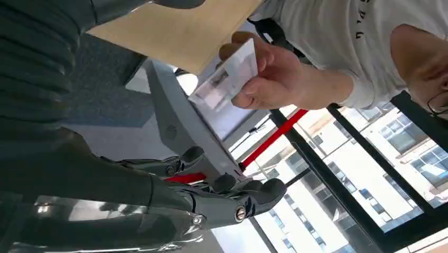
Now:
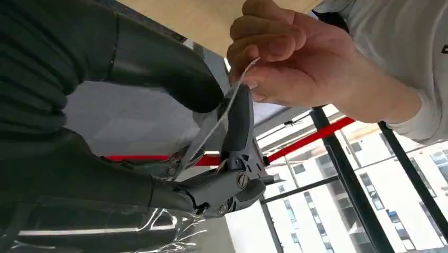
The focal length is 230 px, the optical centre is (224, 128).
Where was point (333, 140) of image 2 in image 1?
[296, 136]
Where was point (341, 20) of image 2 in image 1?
[275, 26]
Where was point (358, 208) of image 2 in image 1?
[335, 195]
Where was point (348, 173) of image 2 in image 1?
[318, 165]
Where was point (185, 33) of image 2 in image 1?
[146, 52]
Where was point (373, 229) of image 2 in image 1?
[353, 211]
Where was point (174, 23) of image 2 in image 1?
[134, 44]
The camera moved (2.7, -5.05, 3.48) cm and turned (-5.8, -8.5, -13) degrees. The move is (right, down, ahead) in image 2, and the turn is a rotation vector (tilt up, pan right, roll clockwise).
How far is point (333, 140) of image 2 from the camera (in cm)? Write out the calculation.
Match in image 1: (296, 136)
Lens distortion: small
Without the rotation = (296, 136) rotated by (5.8, 8.5, 13) degrees = (334, 134)
Shift in y = 134 − 140 = -6 px, too small to triangulate
Depth ≈ 302.5 cm
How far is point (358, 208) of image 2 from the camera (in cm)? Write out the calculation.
Match in image 1: (335, 195)
Lens distortion: small
Without the rotation = (335, 195) rotated by (5.8, 8.5, 13) degrees = (359, 203)
Shift in y = 203 − 208 = -5 px, too small to triangulate
Depth ≈ 264.0 cm
